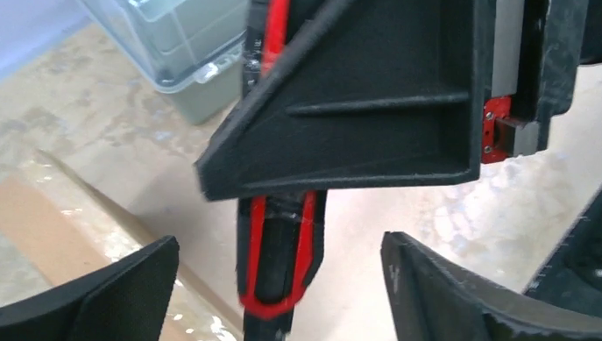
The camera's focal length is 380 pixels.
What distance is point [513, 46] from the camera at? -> 4 inches
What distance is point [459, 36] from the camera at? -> 4 inches
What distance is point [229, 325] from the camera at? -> 10 inches
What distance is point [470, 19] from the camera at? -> 4 inches
